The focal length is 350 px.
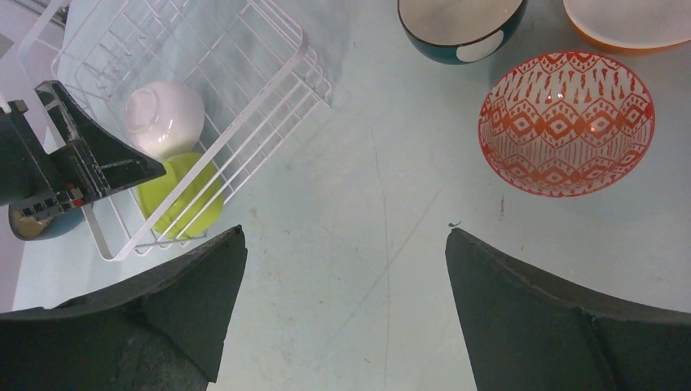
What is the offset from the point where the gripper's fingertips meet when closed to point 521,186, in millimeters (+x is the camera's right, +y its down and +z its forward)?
(133, -24, 115)

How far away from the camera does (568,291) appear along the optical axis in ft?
0.270

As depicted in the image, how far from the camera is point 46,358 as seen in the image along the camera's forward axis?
52 mm

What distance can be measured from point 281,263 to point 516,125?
0.282 m

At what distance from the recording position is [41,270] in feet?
1.931

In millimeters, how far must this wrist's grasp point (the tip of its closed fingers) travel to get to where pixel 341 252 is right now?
233

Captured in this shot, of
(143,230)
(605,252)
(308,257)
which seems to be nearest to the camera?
(605,252)

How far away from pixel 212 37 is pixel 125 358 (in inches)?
21.43

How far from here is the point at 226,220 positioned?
44.8 cm

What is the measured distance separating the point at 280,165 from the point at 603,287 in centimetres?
34.3

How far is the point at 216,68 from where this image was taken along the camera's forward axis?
1.645 ft

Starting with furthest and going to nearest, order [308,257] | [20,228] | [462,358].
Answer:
[20,228]
[308,257]
[462,358]

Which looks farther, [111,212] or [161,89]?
[111,212]

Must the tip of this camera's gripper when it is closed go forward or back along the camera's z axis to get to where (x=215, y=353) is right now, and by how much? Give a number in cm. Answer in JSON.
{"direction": "back", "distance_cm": 3.4}

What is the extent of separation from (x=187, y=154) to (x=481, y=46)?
34.5 cm

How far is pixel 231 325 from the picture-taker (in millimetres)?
419

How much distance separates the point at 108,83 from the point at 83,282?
0.334 meters

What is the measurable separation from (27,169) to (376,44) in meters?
0.351

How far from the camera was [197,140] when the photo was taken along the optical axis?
1.496 ft

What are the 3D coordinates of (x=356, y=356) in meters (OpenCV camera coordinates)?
(0.008, 0.162, 0.353)

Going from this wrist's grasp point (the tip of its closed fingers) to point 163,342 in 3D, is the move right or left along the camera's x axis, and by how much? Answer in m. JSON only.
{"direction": "left", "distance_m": 0.042}

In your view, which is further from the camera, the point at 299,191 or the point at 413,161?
the point at 299,191

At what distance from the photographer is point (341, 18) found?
0.431 metres

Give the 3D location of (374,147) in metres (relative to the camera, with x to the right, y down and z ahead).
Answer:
(0.028, -0.053, 0.384)

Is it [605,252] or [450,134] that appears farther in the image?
[450,134]

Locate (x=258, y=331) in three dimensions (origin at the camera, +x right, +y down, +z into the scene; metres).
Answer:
(-0.103, 0.156, 0.402)

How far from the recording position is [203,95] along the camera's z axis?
19.78 inches
